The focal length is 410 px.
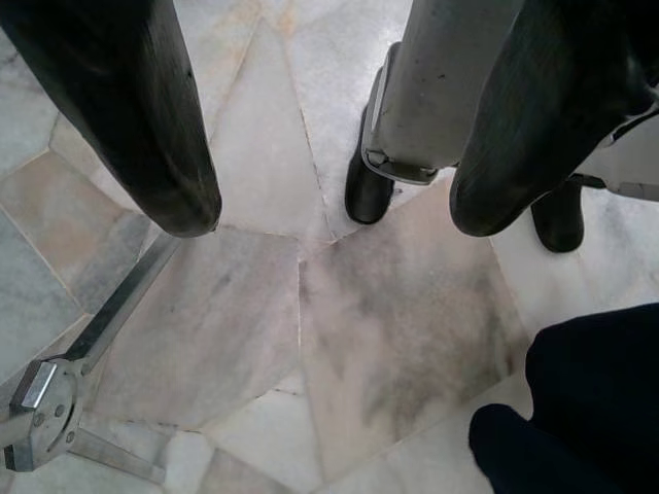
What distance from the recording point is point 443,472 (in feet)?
2.01

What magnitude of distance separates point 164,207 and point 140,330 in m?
0.60

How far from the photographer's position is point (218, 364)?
0.62 m

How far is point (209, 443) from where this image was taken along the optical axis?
2.004 ft

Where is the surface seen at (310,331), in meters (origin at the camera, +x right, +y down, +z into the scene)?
(-0.029, 0.118, 0.622)

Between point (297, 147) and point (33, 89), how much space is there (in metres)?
0.42

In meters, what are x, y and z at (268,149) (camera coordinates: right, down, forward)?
(-0.093, -0.156, 0.632)

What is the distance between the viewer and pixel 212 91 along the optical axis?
2.083 ft

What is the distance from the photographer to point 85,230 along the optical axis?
0.63 meters

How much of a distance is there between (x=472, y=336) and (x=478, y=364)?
0.04 meters

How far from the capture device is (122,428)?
61.0 cm

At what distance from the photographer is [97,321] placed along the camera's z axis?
376mm

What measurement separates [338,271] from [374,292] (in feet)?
0.21

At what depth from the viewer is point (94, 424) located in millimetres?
609

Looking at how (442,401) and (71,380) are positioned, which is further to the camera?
(442,401)

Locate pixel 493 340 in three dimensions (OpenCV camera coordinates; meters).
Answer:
(0.246, 0.131, 0.623)

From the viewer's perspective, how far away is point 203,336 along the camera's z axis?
0.62m

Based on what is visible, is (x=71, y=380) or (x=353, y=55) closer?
(x=71, y=380)

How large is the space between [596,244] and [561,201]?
100mm

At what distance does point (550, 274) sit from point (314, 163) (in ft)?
1.29
